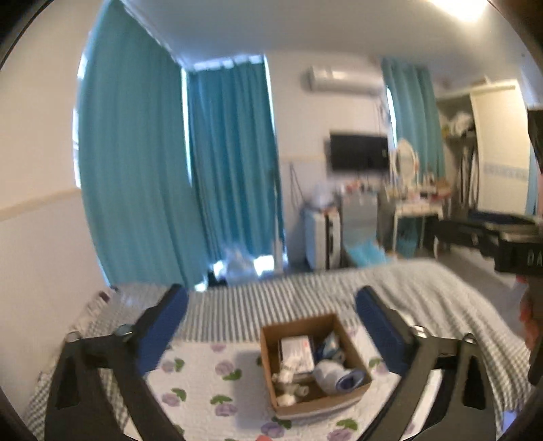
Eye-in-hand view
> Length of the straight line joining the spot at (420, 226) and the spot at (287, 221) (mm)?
Straight line: 1756 millimeters.
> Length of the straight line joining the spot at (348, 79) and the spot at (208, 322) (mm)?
Straight line: 2450 millimeters.
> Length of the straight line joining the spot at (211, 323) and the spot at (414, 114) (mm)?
Straight line: 2906 millimeters.
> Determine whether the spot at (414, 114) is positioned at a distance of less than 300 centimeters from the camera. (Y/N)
Y
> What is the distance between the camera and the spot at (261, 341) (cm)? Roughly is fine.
Close to 40 centimeters.
